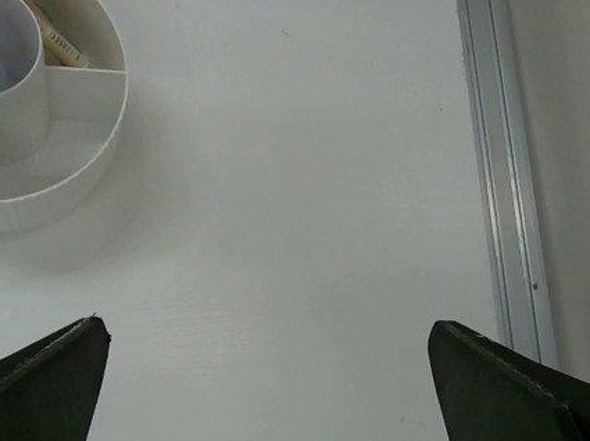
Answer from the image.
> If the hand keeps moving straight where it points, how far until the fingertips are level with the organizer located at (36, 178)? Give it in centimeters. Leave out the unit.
17.8
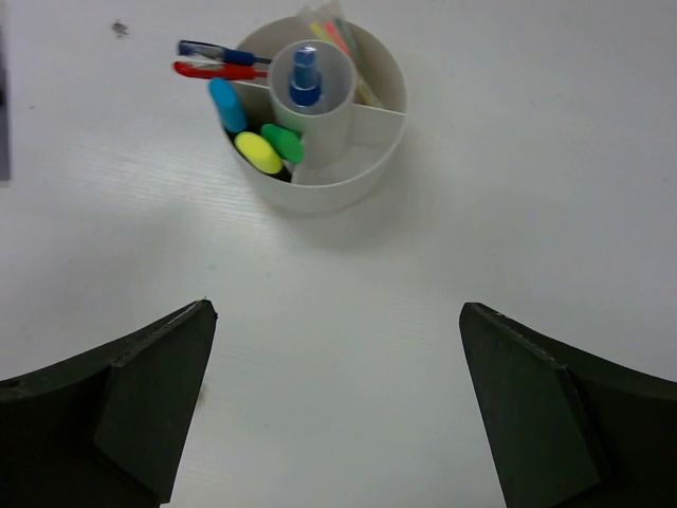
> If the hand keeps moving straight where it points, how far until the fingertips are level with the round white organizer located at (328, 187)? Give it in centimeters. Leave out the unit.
15.4
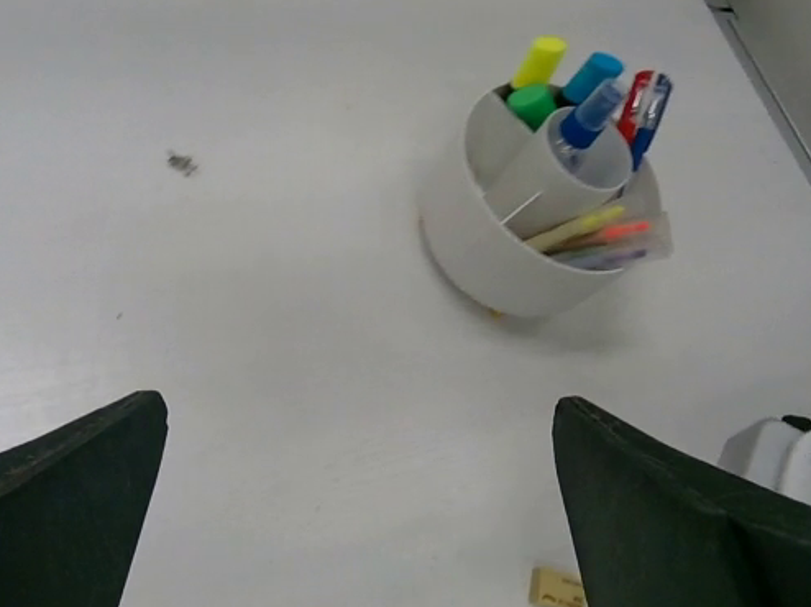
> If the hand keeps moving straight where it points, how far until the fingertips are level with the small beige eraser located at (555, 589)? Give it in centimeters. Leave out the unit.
4.5
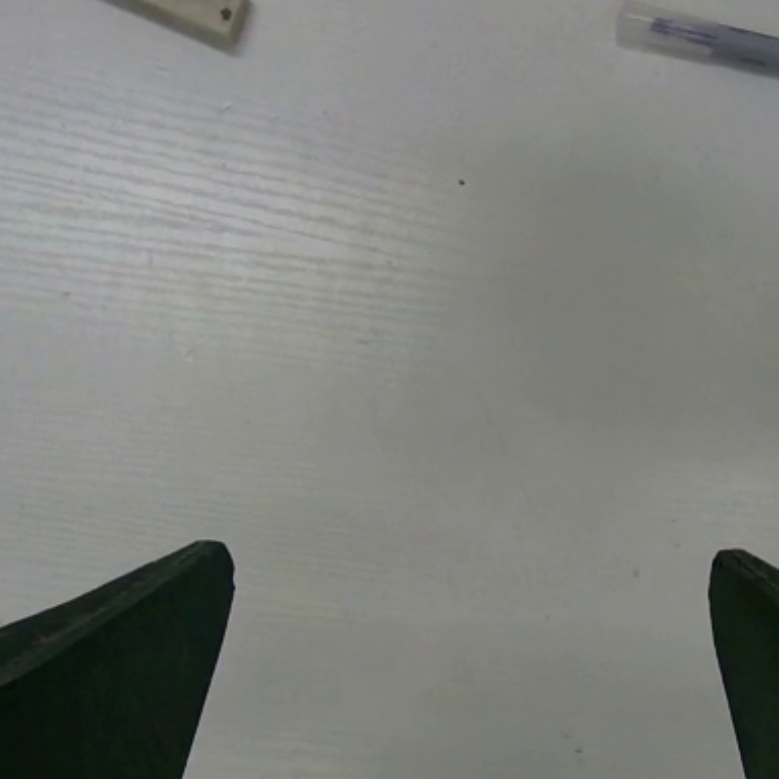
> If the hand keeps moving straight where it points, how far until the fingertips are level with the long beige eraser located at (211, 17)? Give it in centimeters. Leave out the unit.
20.8
